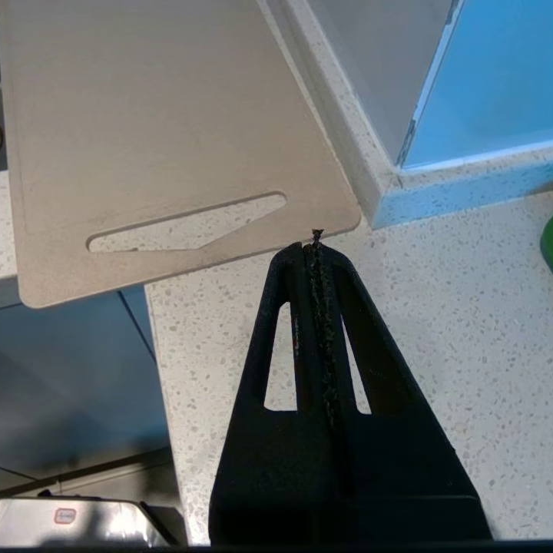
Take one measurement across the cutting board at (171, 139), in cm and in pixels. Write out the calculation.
Physical span ≈ 26.9 cm
Edges: (8, 154), (323, 127)
Span in pixels = √((323 − 8)² + (154 − 127)²) = 316 px
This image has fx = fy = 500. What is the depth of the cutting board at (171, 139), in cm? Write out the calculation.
Distance = focal length × physical span ÷ span in pixels = 500 × 26.9 ÷ 316 = 42.6 cm
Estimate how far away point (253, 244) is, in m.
0.378
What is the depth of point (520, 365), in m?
0.340
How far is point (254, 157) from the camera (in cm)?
41.7
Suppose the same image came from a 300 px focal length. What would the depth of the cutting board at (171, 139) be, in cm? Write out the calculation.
Distance = focal length × physical span ÷ span in pixels = 300 × 26.9 ÷ 316 = 25.5 cm
